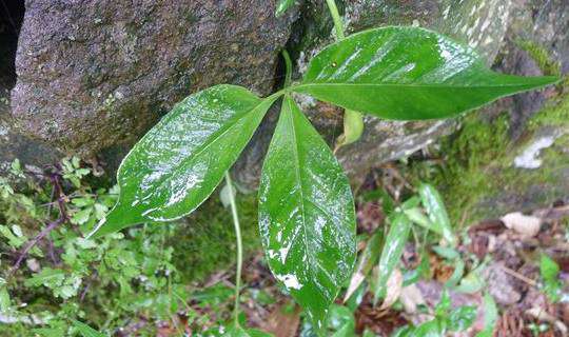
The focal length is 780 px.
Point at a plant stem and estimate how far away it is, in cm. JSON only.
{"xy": [238, 246], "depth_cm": 47.6}
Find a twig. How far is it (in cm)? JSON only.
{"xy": [48, 225], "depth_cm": 45.2}
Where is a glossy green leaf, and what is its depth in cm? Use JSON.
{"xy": [408, 75], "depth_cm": 36.0}
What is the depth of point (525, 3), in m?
0.502
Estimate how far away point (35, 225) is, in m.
0.460
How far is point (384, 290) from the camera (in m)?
0.543
